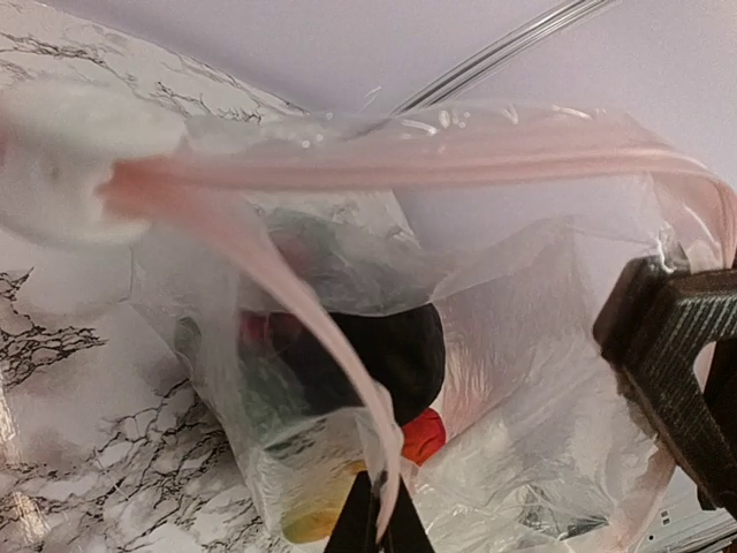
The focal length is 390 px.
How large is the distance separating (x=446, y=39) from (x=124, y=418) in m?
0.670

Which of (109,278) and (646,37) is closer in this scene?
(109,278)

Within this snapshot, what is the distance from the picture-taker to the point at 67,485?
122 millimetres

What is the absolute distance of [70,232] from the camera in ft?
0.592

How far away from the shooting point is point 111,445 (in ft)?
0.496

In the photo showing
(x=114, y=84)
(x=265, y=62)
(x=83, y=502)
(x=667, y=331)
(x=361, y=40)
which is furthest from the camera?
(x=361, y=40)

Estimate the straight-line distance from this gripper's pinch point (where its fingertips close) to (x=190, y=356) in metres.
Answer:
0.165

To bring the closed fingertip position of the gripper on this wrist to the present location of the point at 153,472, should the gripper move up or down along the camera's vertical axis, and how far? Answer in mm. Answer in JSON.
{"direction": "down", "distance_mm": 44}

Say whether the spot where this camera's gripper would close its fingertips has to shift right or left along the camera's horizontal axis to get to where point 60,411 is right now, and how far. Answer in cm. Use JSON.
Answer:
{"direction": "left", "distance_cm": 15.2}

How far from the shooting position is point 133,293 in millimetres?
203

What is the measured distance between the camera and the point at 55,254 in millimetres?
167

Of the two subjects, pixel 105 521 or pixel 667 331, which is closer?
pixel 667 331

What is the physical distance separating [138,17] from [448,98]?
1.837ft

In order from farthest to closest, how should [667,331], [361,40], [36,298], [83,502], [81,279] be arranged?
[361,40] > [81,279] > [36,298] > [83,502] > [667,331]

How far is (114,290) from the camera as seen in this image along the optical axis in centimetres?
19.3

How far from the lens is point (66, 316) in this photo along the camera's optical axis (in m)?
0.161

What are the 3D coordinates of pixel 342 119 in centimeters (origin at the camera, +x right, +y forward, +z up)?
(-5.9, 65.3, 29.5)

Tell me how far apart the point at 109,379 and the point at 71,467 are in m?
0.053

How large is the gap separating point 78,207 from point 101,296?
2.41 inches

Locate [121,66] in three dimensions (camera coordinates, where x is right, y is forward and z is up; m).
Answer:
(-0.233, 0.264, 0.199)

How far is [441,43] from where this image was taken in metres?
0.564

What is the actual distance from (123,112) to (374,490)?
32.4 centimetres

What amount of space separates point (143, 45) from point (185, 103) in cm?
8.9

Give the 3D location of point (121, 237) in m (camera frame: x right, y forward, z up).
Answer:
(-0.162, 0.210, 0.029)

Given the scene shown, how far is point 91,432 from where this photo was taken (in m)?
0.146

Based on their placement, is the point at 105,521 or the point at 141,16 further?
the point at 141,16

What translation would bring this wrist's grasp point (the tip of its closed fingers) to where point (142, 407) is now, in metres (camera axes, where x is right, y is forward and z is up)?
(-0.126, 0.083, -0.013)
